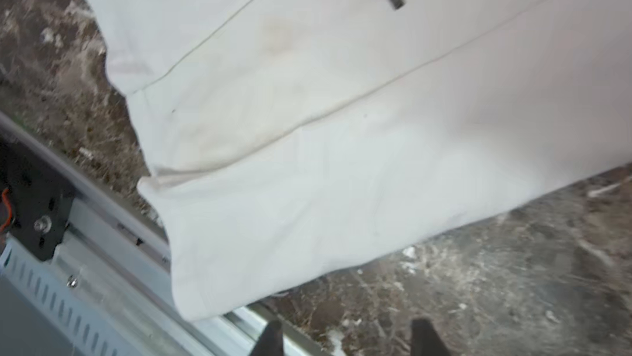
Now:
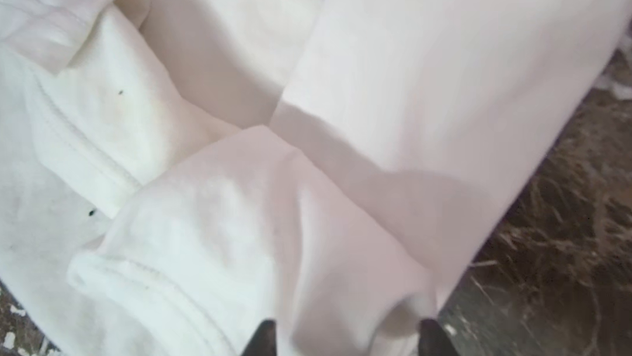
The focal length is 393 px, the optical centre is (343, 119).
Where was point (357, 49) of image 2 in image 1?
out of view
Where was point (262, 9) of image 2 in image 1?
out of view
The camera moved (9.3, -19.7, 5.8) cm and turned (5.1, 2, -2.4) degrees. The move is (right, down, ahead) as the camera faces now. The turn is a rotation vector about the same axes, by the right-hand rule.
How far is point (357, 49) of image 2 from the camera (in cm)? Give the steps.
Match in image 1: out of view, so can't triangulate
Depth ~ 13.7 cm
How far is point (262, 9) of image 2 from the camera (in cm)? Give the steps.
Match in image 1: out of view, so can't triangulate
Depth ~ 16.1 cm
